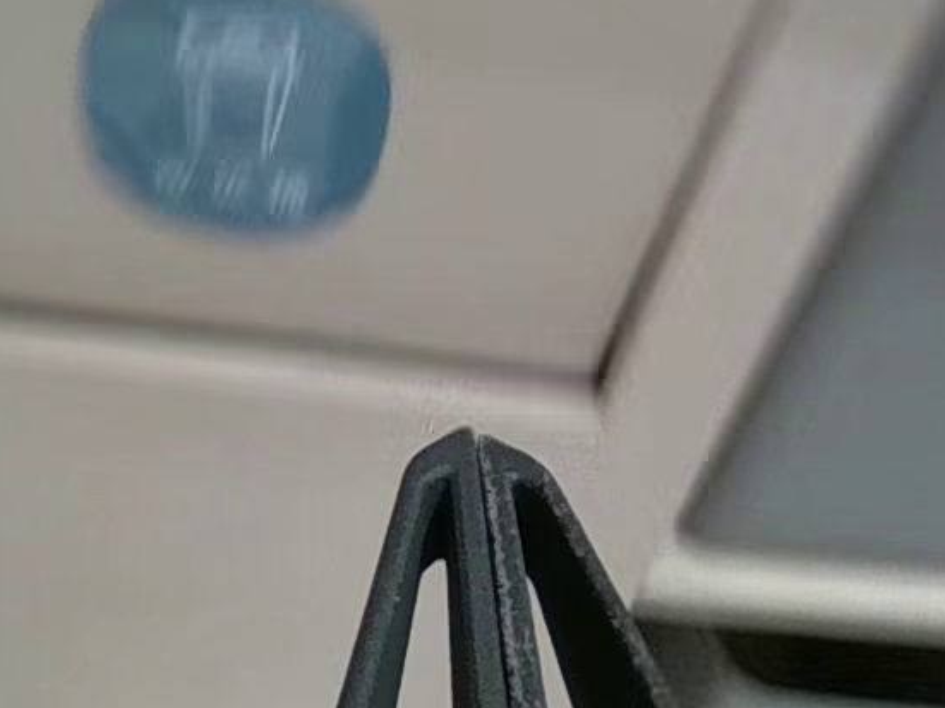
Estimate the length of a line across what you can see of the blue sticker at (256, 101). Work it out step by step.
True span ≈ 10.0 cm
Edges: (82, 66), (386, 127)
Span in pixels = √((386 − 82)² + (127 − 66)²) = 310 px
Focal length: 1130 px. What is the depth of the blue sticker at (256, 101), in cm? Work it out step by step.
Depth = focal length × true span ÷ span in pixels = 1130 × 10.0 ÷ 310 = 36.5 cm
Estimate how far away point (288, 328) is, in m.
0.45
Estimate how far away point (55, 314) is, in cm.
44.0
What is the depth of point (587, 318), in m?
0.45
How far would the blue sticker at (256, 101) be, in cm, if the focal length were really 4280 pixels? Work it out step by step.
Depth = focal length × true span ÷ span in pixels = 4280 × 10.0 ÷ 310 = 138.1 cm
